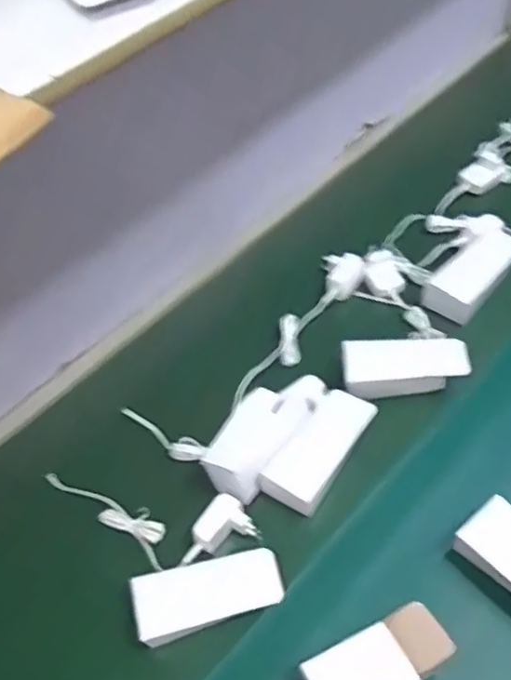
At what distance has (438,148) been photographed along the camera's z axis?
1240 millimetres

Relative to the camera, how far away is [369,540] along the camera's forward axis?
0.694m

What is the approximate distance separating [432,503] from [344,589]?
0.143 m

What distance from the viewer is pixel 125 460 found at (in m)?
0.932

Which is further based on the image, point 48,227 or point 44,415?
point 44,415

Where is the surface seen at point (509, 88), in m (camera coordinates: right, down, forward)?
(0.494, -0.481, 1.341)

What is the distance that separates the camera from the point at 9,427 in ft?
2.819

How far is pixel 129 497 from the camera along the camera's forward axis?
94.3 centimetres

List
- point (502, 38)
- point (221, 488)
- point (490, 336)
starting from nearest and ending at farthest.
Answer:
point (221, 488)
point (490, 336)
point (502, 38)

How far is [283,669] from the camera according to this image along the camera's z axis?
23.99 inches

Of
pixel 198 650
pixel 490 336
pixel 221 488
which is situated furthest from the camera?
pixel 490 336

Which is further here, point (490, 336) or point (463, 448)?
point (490, 336)

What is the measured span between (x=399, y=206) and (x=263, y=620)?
0.818 m

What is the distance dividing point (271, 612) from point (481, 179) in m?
0.741

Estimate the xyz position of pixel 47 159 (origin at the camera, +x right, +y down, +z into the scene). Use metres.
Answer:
(-0.192, -0.164, 0.647)

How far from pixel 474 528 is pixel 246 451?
0.256m

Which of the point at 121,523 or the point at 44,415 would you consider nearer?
the point at 121,523

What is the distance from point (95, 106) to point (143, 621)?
1.620 feet

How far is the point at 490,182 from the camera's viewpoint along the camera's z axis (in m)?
1.050

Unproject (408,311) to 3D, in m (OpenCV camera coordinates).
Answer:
(0.207, -0.037, 0.900)

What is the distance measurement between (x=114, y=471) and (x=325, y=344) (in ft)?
1.137

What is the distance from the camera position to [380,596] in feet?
2.147

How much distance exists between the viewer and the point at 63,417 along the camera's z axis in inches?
35.16
